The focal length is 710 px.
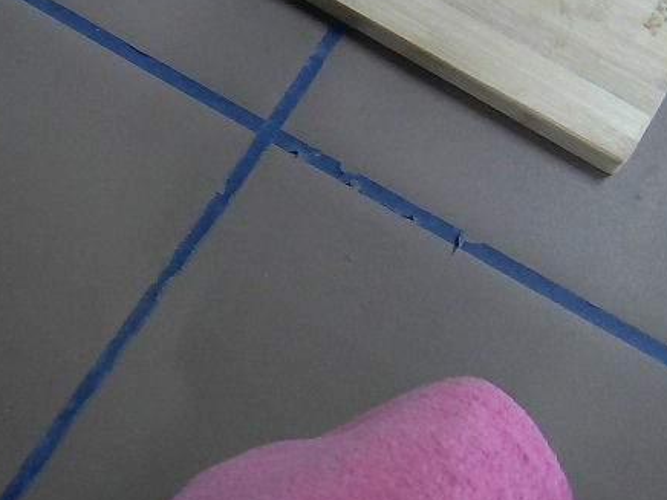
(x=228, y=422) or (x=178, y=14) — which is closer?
(x=228, y=422)

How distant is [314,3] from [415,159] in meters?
0.118

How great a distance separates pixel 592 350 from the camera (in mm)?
383

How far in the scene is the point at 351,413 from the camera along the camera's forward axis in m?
0.368

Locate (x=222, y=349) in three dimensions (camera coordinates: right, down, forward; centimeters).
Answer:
(-5.9, 5.3, 37.5)

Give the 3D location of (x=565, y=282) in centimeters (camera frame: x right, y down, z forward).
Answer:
(12.6, 1.7, 39.2)

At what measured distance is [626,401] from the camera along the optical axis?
37.6 centimetres

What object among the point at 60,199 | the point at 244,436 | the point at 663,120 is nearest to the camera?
the point at 244,436

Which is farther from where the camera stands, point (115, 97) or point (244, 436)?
point (115, 97)

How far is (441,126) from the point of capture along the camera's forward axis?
16.30 inches

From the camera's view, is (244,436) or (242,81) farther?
(242,81)

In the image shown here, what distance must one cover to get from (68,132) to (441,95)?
0.220 metres

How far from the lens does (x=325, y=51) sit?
42.5 cm

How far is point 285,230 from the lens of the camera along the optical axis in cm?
39.4

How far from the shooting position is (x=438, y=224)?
39.8 centimetres

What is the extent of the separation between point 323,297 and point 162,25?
19.6 centimetres

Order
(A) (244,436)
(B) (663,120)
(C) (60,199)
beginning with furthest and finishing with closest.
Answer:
1. (B) (663,120)
2. (C) (60,199)
3. (A) (244,436)

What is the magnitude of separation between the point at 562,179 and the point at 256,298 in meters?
0.186

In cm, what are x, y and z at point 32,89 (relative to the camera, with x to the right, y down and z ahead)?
(-17.9, -9.6, 41.1)

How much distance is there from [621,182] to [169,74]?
0.270 meters

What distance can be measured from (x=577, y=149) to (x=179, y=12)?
0.821ft

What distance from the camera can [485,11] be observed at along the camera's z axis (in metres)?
0.417

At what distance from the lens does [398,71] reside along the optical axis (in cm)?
42.3
